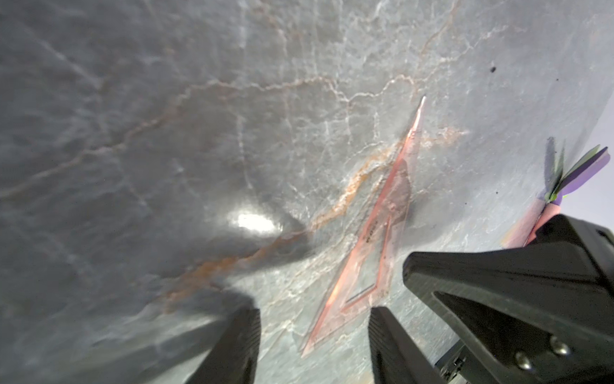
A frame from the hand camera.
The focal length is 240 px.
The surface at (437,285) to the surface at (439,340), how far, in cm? 26.3 cm
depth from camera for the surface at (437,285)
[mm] 113 mm
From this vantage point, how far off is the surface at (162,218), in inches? 2.6 in
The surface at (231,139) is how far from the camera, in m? 0.068 m
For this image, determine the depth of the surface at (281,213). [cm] 8.8 cm
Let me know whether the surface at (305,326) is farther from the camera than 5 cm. yes
